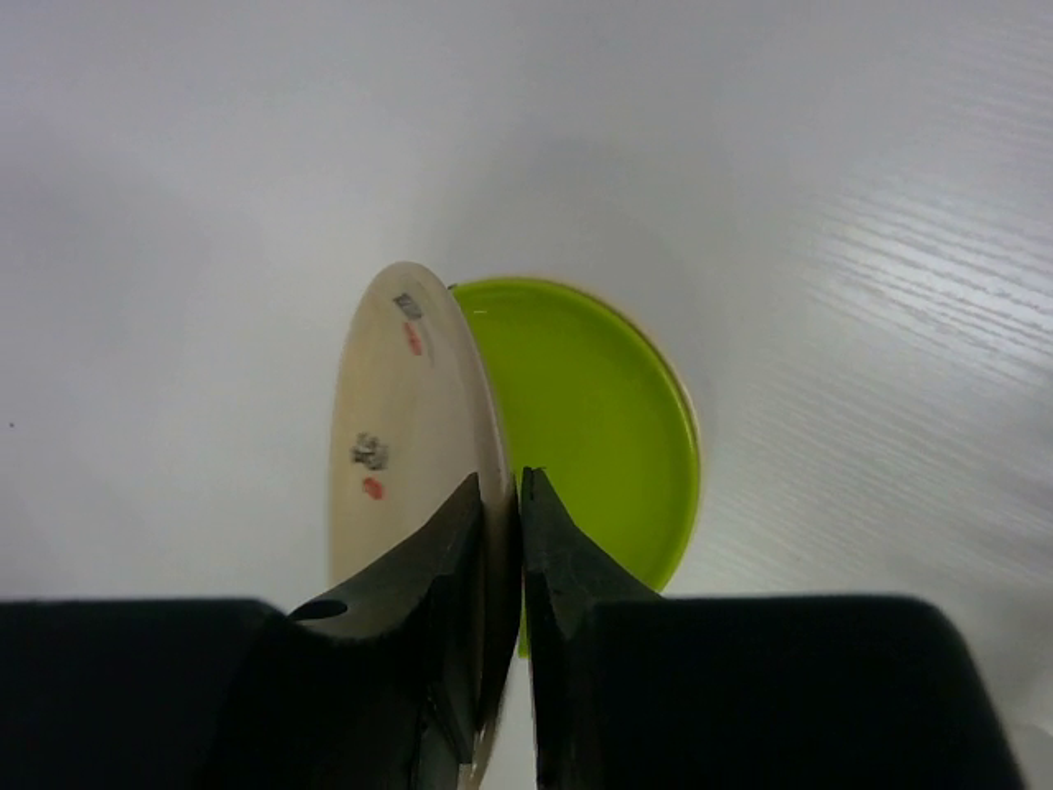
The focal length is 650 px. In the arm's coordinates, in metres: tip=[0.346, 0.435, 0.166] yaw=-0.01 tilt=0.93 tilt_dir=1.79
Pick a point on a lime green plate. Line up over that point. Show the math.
Lime green plate: pixel (601, 428)
Spot straight below the gripper: (600, 454)
Gap right in the image ≈ 0.001 m
Gap up in the image ≈ 0.010 m
Image right, in the arm's axes = (cos(yaw), sin(yaw)) = (cos(-0.01), sin(-0.01)) = (1.000, -0.010)
Image up, in the arm's axes = (-sin(yaw), cos(yaw)) = (0.010, 1.000)
Move = gap right · image right + gap up · image up = 0.001 · (1.000, -0.010) + 0.010 · (0.010, 1.000) = (0.001, 0.010) m
Target = tip + move = (0.346, 0.435) + (0.001, 0.010) = (0.347, 0.445) m
Length of the move = √(0.001² + 0.010²) = 0.010 m
Lined up already (within 0.02 m)? 0.010 < 0.02, so yes
